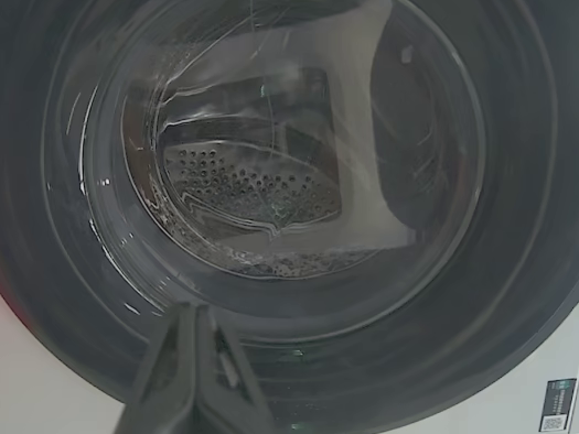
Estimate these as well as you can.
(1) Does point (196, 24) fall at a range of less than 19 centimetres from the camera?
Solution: No
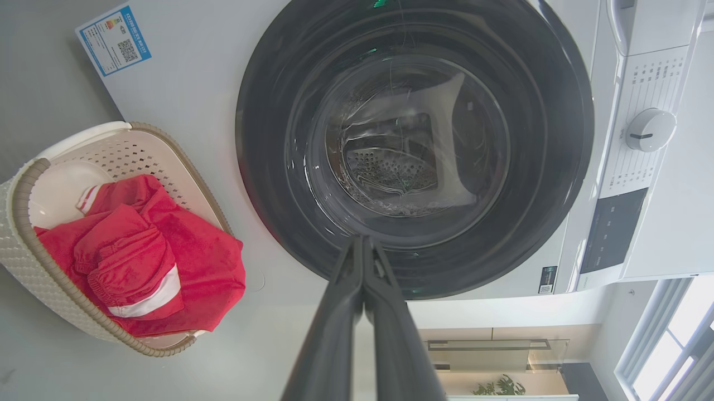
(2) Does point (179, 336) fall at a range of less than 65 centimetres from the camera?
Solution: Yes
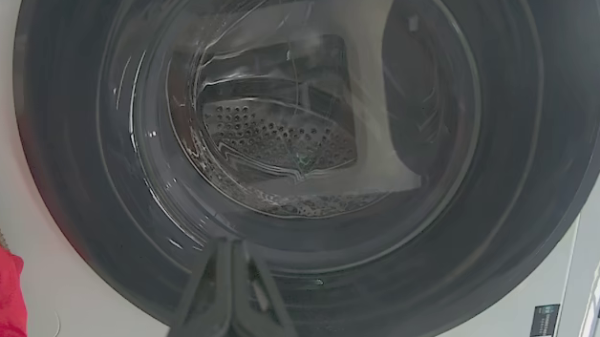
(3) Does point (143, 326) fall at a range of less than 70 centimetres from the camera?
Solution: Yes
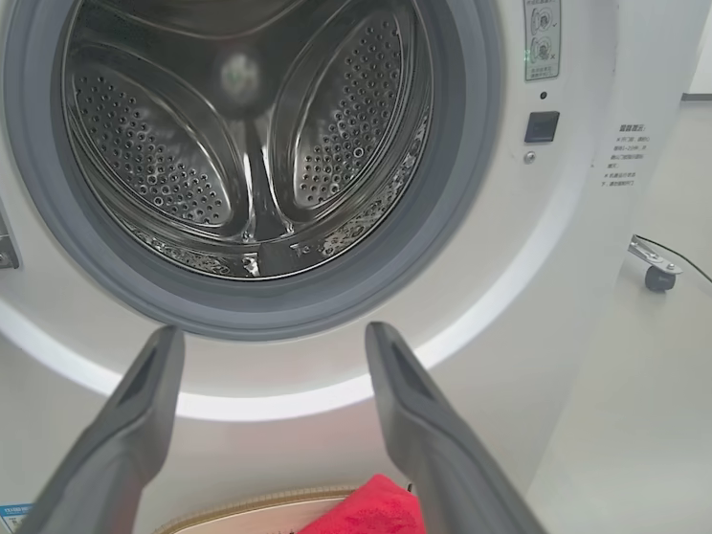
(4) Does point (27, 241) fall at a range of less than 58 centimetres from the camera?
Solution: Yes
